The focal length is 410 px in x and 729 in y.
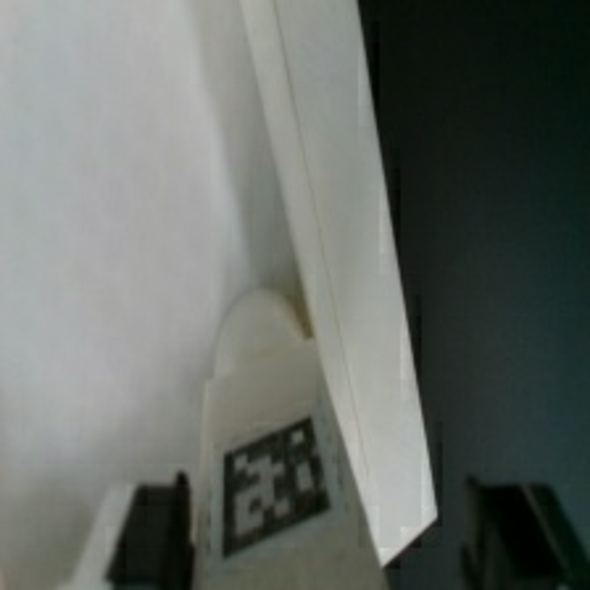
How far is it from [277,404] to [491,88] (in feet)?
0.341

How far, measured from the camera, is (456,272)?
15.8 cm

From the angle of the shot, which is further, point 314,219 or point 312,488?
point 314,219

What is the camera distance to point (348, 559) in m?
0.070

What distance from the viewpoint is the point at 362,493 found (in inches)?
5.25

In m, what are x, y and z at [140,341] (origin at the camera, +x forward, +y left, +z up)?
(0.135, 0.051, -0.009)

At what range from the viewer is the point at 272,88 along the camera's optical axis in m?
0.105

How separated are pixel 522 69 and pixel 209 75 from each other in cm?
10.9

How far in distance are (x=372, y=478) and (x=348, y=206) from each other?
5.1 cm

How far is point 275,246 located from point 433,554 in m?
0.107

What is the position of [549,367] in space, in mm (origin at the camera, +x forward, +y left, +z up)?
(174, -104, -18)

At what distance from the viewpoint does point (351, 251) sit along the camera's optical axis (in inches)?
4.62

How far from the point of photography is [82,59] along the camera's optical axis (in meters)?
0.119

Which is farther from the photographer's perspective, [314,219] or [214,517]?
[314,219]

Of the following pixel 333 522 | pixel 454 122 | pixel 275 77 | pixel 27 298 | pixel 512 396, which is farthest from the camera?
pixel 512 396

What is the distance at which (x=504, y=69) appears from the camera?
14.7 cm

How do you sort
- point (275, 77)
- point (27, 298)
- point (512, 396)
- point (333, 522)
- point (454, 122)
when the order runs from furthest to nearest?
point (512, 396) > point (454, 122) > point (27, 298) > point (275, 77) > point (333, 522)

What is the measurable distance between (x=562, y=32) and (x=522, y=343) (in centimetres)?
6.7

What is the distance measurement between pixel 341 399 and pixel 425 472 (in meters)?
0.034

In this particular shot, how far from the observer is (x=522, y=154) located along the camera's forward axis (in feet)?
0.506

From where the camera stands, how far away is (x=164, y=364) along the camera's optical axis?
13.8 centimetres

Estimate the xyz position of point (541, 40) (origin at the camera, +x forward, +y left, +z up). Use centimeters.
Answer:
(14.8, -8.6, 5.0)

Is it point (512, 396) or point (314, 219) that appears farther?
point (512, 396)
